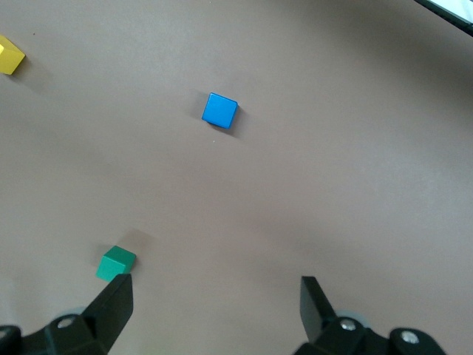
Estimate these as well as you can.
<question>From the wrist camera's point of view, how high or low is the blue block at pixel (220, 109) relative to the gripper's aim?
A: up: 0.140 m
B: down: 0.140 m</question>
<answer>A: up: 0.140 m</answer>
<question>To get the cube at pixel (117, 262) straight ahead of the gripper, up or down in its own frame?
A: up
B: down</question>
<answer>B: down</answer>
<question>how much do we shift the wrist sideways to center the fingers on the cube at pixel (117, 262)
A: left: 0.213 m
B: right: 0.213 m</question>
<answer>A: left: 0.213 m</answer>
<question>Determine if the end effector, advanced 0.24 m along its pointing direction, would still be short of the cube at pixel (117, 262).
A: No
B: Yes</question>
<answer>B: Yes</answer>
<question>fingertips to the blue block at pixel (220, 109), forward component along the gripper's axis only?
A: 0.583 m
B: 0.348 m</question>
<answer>B: 0.348 m</answer>
